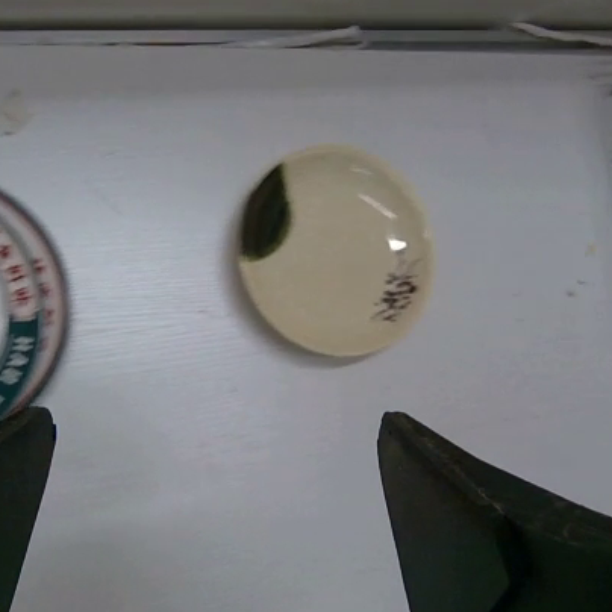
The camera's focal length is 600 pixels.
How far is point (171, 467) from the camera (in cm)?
41.1
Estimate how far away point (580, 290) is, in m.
0.512
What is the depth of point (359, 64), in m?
0.476
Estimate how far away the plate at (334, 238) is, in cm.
45.4
